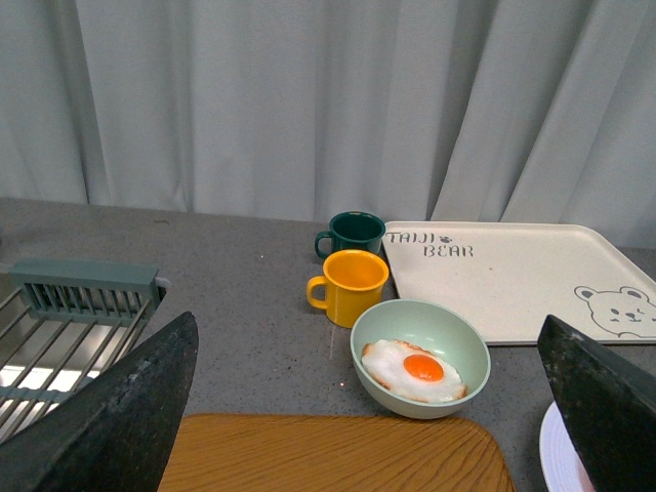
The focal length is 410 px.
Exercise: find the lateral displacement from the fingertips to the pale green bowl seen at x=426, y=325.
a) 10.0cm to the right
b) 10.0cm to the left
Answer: a
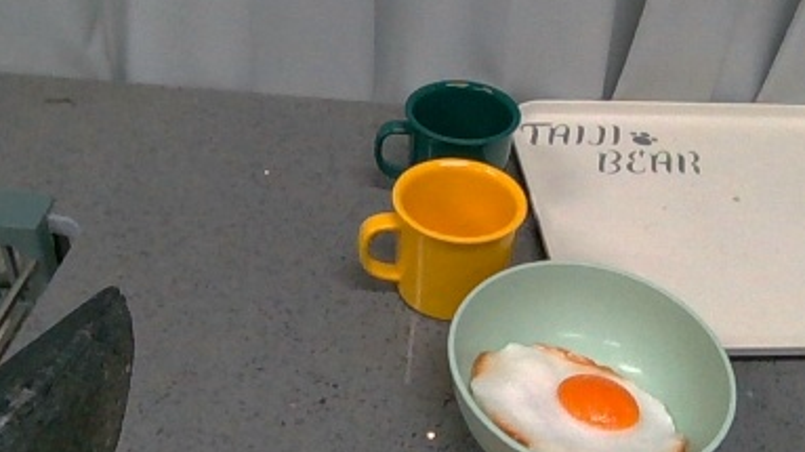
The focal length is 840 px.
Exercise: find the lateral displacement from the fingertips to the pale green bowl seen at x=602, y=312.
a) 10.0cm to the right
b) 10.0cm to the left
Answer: a
